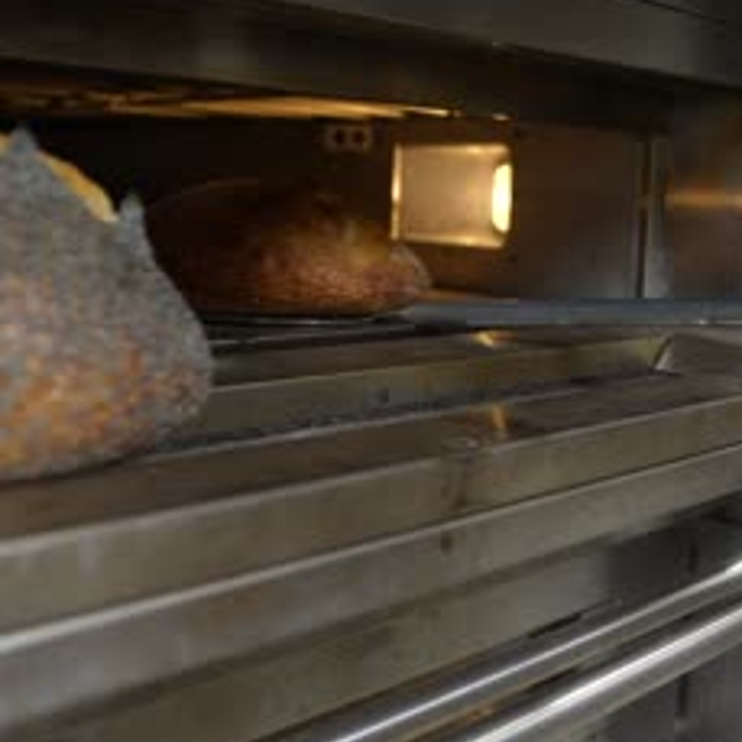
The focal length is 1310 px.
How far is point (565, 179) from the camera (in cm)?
133.8
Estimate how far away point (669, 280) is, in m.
1.37
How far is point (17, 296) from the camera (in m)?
0.63
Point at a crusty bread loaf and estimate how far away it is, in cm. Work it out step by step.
Position in the image: (280, 251)
Endpoints: (150, 228), (429, 283)
Span in the image = √((429 - 150)² + (283 - 228)²) = 284 px
Real span ≈ 23.0 cm
Distance from the camera = focal length × real span / span in the image = 1310 × 23.0 / 284 = 106.1 cm
